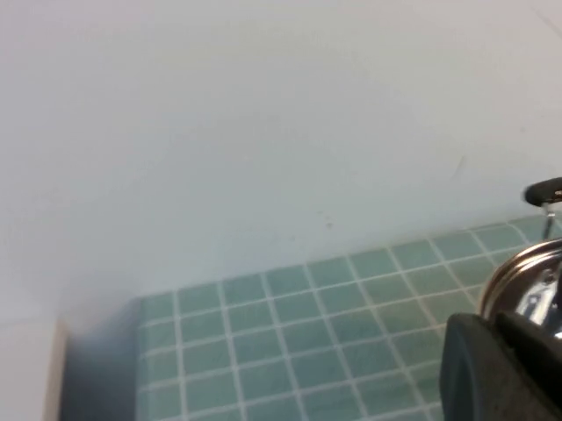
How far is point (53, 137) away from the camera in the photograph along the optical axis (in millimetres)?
479

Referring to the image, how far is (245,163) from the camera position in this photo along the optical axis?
53.6 centimetres

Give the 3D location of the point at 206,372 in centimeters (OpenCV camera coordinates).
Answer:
(-6.9, 15.1, 51.7)

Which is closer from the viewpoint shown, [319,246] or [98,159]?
[98,159]

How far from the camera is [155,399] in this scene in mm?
498

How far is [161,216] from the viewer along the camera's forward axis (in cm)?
55.2

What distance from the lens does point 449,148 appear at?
0.575 meters

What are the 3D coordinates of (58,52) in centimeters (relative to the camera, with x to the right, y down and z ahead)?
(-18.0, -13.6, 43.8)

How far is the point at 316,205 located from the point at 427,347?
18.7cm

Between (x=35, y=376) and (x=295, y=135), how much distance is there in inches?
14.06

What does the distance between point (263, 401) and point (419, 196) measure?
0.944 feet

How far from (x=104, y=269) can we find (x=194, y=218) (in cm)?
11.5

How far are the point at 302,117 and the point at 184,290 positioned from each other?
248 millimetres

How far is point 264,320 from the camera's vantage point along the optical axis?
1.855 ft

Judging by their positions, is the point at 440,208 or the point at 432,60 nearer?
the point at 432,60

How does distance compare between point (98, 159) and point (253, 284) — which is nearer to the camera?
point (98, 159)

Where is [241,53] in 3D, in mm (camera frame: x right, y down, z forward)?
(-31, -143, 466)

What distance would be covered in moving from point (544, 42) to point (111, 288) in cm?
51.6

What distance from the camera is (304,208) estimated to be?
1.921 feet

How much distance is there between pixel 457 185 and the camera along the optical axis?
1.999 feet

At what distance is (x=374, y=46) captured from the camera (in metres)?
0.484
